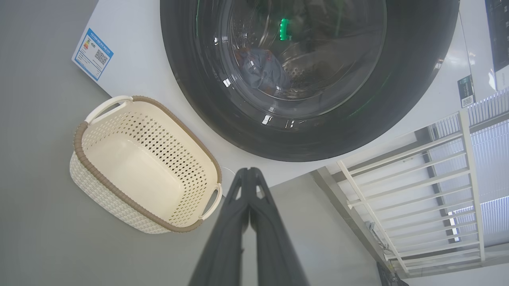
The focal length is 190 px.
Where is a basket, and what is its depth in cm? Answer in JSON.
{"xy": [145, 171], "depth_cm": 51.0}
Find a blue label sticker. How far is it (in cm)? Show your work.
Location: (94, 54)
Edges: (80, 46), (107, 63)
Span in the image = √((107 − 80)² + (63 − 46)²) = 32 px
Physical span ≈ 7.6 cm
Depth = focal length × physical span ÷ span in the image = 190 × 7.6 ÷ 32 = 45.1 cm
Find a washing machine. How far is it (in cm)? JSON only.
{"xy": [241, 76], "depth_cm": 46.5}
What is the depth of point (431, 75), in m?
0.297
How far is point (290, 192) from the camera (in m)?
1.165
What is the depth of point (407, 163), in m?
1.422
